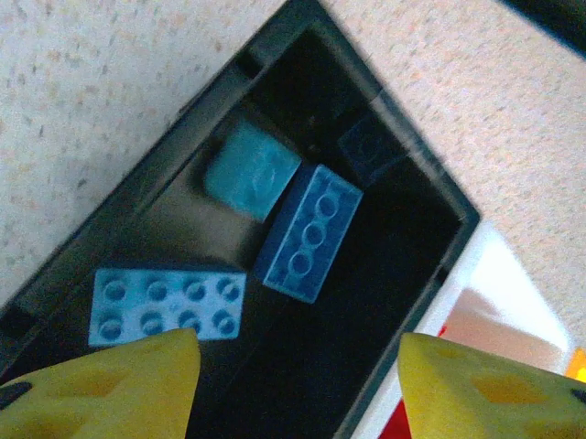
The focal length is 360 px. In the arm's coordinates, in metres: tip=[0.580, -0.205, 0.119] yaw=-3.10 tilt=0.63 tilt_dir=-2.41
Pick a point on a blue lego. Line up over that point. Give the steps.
Blue lego: pixel (308, 230)
Where the gripper would land: (214, 282)
Gap right in the picture ≈ 0.049 m
Gap up in the picture ≈ 0.020 m
Picture right, in the arm's axes = (cos(yaw), sin(yaw)) = (cos(-3.10), sin(-3.10)) = (-0.999, -0.042)
Picture up, in the arm's axes = (-sin(yaw), cos(yaw)) = (0.042, -0.999)
Move = gap right × picture right + gap up × picture up = 0.049 × (-0.999, -0.042) + 0.020 × (0.042, -0.999) = (-0.048, -0.022) m
Goal = tip + move = (0.580, -0.205) + (-0.048, -0.022) = (0.532, -0.227) m
Length of the move = √((-0.048)² + (-0.022)²) = 0.053 m
Lined up before the move (within 0.02 m)? 0.053 ≥ 0.02, so no
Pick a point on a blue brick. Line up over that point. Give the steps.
Blue brick: pixel (139, 304)
Where the gripper would land: (214, 282)
Gap right in the picture ≈ -0.031 m
Gap up in the picture ≈ -0.006 m
Picture right, in the arm's axes = (cos(yaw), sin(yaw)) = (cos(-3.10), sin(-3.10)) = (-0.999, -0.042)
Picture up, in the arm's axes = (-sin(yaw), cos(yaw)) = (0.042, -0.999)
Move = gap right × picture right + gap up × picture up = -0.031 × (-0.999, -0.042) + (-0.006) × (0.042, -0.999) = (0.031, 0.007) m
Goal = tip + move = (0.580, -0.205) + (0.031, 0.007) = (0.611, -0.198) m
Length of the move = √(0.031² + 0.007²) = 0.032 m
Lined up before the move (within 0.02 m)? 0.032 ≥ 0.02, so no
